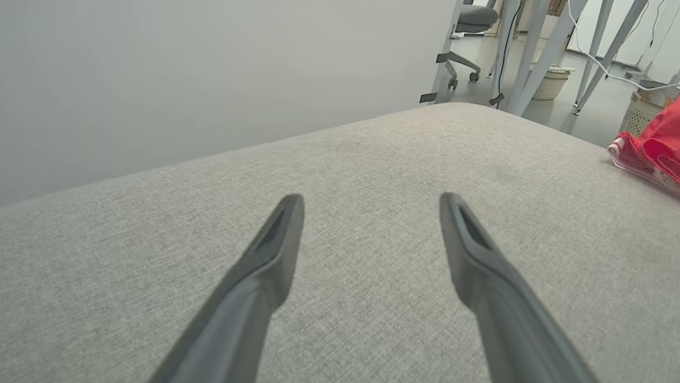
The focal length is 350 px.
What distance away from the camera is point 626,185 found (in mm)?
338

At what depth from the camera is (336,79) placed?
60.2 cm

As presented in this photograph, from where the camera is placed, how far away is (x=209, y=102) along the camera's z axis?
1.580 ft

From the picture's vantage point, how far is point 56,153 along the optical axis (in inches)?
15.73

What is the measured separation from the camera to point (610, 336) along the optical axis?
17.1 cm

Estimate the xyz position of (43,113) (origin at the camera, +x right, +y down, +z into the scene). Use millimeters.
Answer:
(-323, -85, 373)

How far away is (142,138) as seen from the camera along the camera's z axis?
17.73 inches

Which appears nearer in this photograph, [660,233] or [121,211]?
[121,211]

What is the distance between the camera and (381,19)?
0.595 metres

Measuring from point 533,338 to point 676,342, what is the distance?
20.0cm

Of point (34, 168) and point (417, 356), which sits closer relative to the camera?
point (417, 356)

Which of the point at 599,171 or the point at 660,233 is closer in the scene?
the point at 660,233

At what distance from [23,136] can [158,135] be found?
0.137 metres

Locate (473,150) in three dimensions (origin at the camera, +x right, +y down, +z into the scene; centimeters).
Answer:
(14.2, -4.4, 35.5)

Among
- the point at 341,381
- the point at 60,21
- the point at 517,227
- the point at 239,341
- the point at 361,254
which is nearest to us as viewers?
the point at 239,341

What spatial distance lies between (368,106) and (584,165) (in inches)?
16.33

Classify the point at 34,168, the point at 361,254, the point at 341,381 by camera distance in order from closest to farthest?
the point at 341,381, the point at 361,254, the point at 34,168

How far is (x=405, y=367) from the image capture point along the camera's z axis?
0.470ft

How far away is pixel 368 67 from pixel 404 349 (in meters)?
0.573

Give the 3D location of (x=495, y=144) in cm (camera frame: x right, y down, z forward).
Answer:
(17.8, -5.4, 38.0)

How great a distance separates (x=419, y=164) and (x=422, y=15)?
480mm

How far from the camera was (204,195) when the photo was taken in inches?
9.25

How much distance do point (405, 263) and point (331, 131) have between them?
222 millimetres
